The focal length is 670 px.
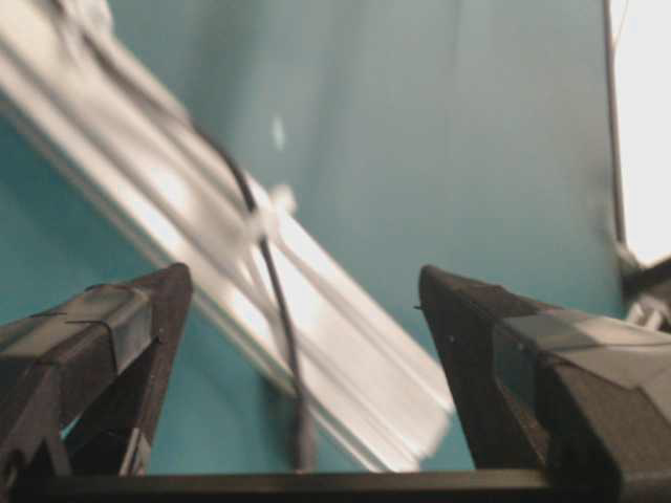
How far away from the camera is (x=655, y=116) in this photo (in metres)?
0.543

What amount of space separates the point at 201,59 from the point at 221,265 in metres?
0.139

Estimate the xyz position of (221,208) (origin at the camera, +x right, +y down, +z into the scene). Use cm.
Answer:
(-5.0, -1.9, 33.2)

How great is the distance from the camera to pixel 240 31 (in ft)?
1.338

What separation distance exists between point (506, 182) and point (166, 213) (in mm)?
239

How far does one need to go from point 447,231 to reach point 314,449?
6.33 inches

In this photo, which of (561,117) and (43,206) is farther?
(561,117)

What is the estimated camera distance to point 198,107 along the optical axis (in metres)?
0.379

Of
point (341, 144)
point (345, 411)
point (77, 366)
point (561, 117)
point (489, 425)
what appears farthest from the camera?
point (561, 117)

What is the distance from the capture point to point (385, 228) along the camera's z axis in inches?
15.68

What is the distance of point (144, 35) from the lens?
0.381 meters

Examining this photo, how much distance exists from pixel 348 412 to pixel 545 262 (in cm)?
19.0

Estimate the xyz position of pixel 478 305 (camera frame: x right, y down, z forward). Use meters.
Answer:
(0.028, 0.011, 0.122)

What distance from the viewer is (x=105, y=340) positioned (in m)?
0.105

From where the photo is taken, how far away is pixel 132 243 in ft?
1.044

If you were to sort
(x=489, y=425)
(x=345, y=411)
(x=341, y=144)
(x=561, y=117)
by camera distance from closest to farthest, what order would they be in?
1. (x=489, y=425)
2. (x=345, y=411)
3. (x=341, y=144)
4. (x=561, y=117)

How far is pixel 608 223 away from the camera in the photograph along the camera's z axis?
474mm

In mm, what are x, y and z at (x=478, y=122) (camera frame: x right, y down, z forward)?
(107, -86, 460)

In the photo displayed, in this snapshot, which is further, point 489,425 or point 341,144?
point 341,144

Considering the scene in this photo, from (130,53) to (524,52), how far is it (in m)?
0.295

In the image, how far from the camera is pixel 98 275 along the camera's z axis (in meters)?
0.325

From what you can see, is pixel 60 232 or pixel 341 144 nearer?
pixel 60 232

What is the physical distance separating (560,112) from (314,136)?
208 millimetres
